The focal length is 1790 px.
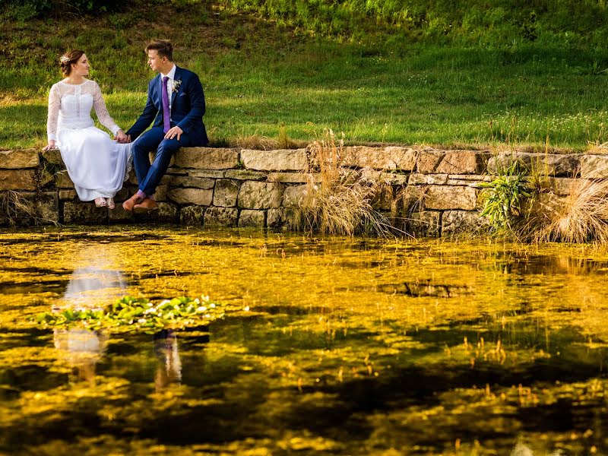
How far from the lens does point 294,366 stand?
7.62 metres

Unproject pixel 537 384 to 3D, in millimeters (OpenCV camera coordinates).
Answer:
(922, 616, 7087)

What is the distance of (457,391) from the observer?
694cm

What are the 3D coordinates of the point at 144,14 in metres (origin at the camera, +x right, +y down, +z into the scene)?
(-3.00, -3.99, 33.58)

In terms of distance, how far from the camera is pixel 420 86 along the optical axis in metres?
25.3

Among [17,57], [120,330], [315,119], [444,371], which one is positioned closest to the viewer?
[444,371]

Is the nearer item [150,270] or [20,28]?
[150,270]

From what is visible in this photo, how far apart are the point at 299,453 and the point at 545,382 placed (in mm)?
1630

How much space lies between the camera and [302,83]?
2719 cm

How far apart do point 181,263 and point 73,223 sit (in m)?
4.28

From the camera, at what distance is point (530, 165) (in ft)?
46.1

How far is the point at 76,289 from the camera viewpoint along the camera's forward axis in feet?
34.5

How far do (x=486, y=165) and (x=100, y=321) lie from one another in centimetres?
594

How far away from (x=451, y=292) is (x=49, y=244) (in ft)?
14.8

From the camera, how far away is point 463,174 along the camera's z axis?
1447cm

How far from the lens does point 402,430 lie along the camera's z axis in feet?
20.3

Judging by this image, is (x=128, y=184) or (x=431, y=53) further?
(x=431, y=53)

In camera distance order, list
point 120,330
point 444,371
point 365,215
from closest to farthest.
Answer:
point 444,371, point 120,330, point 365,215

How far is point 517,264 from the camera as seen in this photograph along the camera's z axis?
12.2 metres

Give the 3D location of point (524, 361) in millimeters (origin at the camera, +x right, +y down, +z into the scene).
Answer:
(945, 571, 7686)

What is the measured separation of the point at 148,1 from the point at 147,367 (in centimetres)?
2768

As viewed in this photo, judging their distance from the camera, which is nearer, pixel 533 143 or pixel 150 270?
pixel 150 270

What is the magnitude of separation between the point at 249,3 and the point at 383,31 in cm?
348
